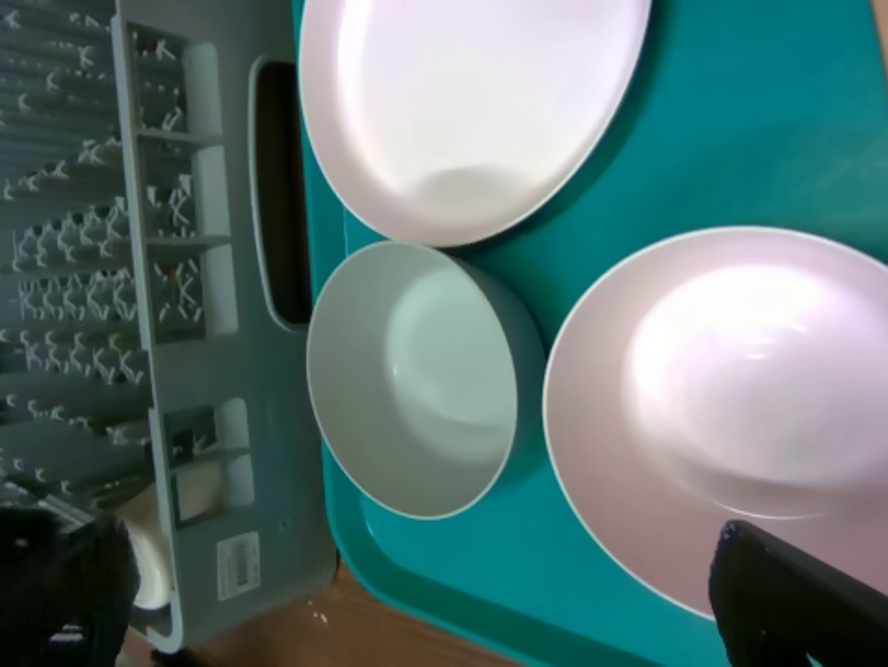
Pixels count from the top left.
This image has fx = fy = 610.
**Question:** Which way is the teal tray at pixel (749,140), left or right of the gripper jaws?
(A) left
(B) right
**Answer:** B

**Question:** Which way is the plate at pixel (770,389), left or right of the gripper jaws?
(A) right
(B) left
**Answer:** A

**Question:** Give the vertical distance between the gripper's pointing direction and the teal tray at pixel (749,140) in the hand-mounted camera view.
(A) down by 0.045 m
(B) up by 0.045 m
**Answer:** B

**Question:** How much reach is still needed along the approach axis to get level with the plate at pixel (770,389)?
(A) 0.511 m
(B) 0.107 m
(C) 0.181 m
(D) 0.304 m
**Answer:** B

**Question:** Tell me the distance from the viewpoint to the teal tray at pixel (749,140).
(A) 0.205 m
(B) 0.403 m
(C) 0.795 m
**Answer:** A

